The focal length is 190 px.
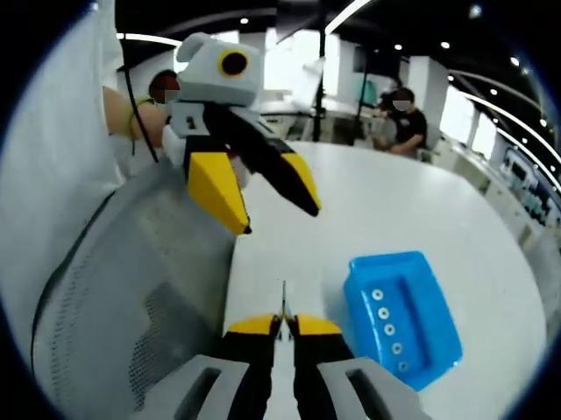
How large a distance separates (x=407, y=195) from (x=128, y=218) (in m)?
0.58

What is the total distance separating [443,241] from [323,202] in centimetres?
29.4

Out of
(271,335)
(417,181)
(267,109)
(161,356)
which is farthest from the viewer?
(267,109)

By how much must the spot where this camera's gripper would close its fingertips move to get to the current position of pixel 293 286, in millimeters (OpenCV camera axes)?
(9, 20, 104)

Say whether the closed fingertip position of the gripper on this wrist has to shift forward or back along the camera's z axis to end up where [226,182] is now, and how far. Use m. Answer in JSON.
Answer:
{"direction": "back", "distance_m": 0.029}

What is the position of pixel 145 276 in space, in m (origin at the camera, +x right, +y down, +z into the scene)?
(-0.148, 0.058, 0.154)

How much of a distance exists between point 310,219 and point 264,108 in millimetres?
610

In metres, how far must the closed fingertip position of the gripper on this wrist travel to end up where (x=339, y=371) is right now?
0.08

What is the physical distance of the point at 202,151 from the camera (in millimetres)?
96

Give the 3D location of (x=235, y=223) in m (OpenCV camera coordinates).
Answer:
(-0.025, 0.000, 0.096)

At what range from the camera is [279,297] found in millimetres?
216

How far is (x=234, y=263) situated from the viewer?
0.25m

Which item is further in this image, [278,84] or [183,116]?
[278,84]

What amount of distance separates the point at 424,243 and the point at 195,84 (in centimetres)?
42.7

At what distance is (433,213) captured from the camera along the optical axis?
37.5 centimetres

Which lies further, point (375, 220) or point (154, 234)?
point (375, 220)

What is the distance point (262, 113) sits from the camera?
1.952 ft

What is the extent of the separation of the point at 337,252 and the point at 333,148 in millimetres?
490

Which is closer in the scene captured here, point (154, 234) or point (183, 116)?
point (183, 116)

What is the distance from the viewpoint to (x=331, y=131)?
237.4 cm

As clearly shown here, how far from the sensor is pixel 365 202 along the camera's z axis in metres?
0.38

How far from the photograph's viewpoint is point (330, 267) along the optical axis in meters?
0.25

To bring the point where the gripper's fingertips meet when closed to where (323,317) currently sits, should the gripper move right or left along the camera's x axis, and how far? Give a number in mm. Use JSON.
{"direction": "right", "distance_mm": 43}

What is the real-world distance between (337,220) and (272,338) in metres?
0.28

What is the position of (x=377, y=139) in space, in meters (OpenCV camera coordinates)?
(1.090, -0.972, 1.805)

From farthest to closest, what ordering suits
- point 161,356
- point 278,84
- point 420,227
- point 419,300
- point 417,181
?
point 278,84, point 417,181, point 420,227, point 419,300, point 161,356

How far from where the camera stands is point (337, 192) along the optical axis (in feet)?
1.31
